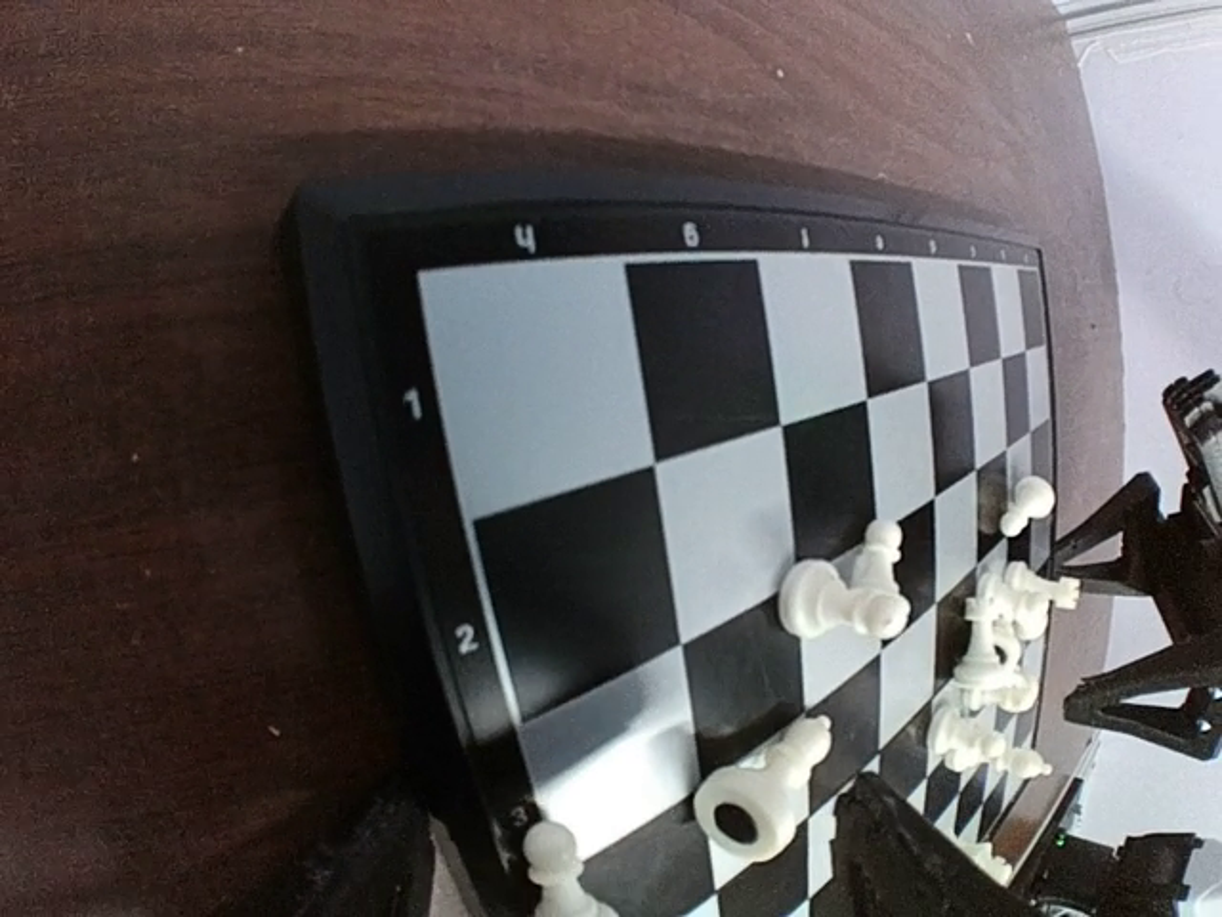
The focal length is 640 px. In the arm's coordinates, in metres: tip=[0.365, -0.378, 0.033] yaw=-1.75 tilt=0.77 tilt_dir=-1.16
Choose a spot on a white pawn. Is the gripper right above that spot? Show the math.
White pawn: pixel (1033, 501)
Going straight down, the gripper lands at: (614, 797)
Error right in the picture ≈ 0.180 m
Error up in the picture ≈ 0.041 m
Picture right, in the arm's axes = (cos(yaw), sin(yaw)) = (cos(-1.75), sin(-1.75)) = (-0.178, -0.984)
Picture up, in the arm's axes = (-sin(yaw), cos(yaw)) = (0.984, -0.178)
Move = error right × picture right + error up × picture up = 0.180 × (-0.178, -0.984) + 0.041 × (0.984, -0.178) = (0.008, -0.184) m
Target = tip + move = (0.365, -0.378) + (0.008, -0.184) = (0.373, -0.562) m
Distance to move = √(0.008² + (-0.184)²) = 0.184 m
Lined up (within 0.02 m)? 0.184 ≥ 0.02, so no
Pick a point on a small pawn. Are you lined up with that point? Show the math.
Small pawn: pixel (965, 744)
Going straight down, the gripper lands at: (614, 797)
Error right in the picture ≈ 0.137 m
Error up in the picture ≈ -0.037 m (measured parallel to the ground, though from here the point appears above the landing spot)
Picture right, in the arm's axes = (cos(yaw), sin(yaw)) = (cos(-1.75), sin(-1.75)) = (-0.178, -0.984)
Picture up, in the arm's axes = (-sin(yaw), cos(yaw)) = (0.984, -0.178)
Move = error right × picture right + error up × picture up = 0.137 × (-0.178, -0.984) + (-0.037) × (0.984, -0.178) = (-0.061, -0.128) m
Target = tip + move = (0.365, -0.378) + (-0.061, -0.128) = (0.304, -0.506) m
Distance to move = √((-0.061)² + (-0.128)²) = 0.142 m
Lined up (within 0.02 m)? 0.142 ≥ 0.02, so no
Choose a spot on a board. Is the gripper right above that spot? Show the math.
Board: pixel (617, 400)
Going straight down, the gripper lands at: (614, 797)
Error right in the picture ≈ 0.000 m
Error up in the picture ≈ 0.064 m
Picture right, in the arm's axes = (cos(yaw), sin(yaw)) = (cos(-1.75), sin(-1.75)) = (-0.178, -0.984)
Picture up, in the arm's axes = (-sin(yaw), cos(yaw)) = (0.984, -0.178)
Move = error right × picture right + error up × picture up = 0.000 × (-0.178, -0.984) + 0.064 × (0.984, -0.178) = (0.063, -0.011) m
Target = tip + move = (0.365, -0.378) + (0.063, -0.011) = (0.428, -0.389) m
Distance to move = √(0.063² + (-0.011)²) = 0.064 m
Lined up (within 0.02 m)? 0.064 ≥ 0.02, so no
